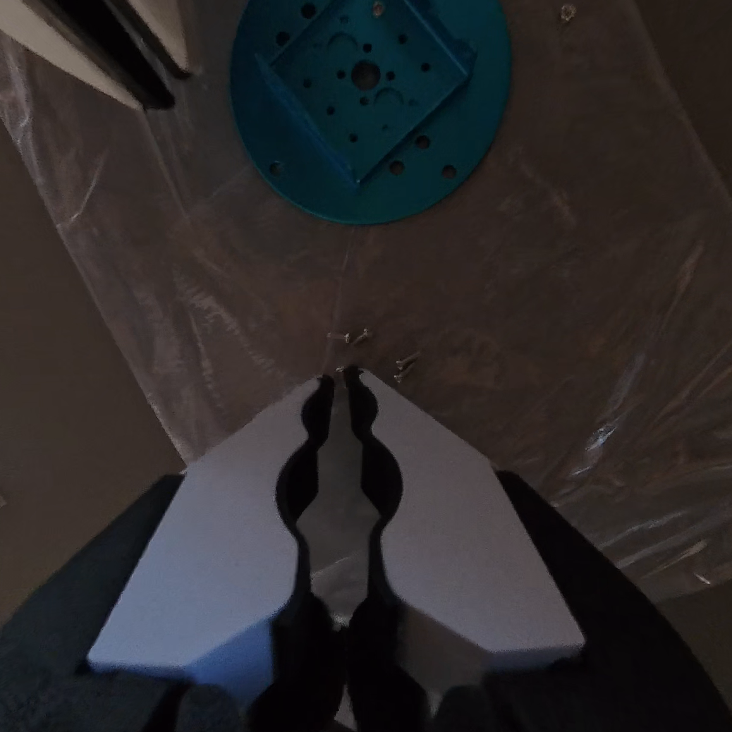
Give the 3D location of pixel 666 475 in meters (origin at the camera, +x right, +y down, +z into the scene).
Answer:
(0.088, 0.034, 0.151)

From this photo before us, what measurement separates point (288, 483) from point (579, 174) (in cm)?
12.4

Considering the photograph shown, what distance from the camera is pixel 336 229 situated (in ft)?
0.520

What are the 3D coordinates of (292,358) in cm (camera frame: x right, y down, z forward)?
(-2.3, -0.1, 15.7)

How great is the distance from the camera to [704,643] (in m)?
0.148

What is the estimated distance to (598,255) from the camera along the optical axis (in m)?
0.155

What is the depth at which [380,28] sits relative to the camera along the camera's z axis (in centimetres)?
15.7

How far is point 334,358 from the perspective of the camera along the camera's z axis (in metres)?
0.157

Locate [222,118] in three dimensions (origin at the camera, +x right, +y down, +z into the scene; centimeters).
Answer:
(-4.4, -7.2, 16.1)

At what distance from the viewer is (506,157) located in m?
0.157

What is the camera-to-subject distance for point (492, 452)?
0.154 meters

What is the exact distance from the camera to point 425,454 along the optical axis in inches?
3.93

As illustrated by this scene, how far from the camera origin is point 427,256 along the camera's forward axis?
0.515 feet
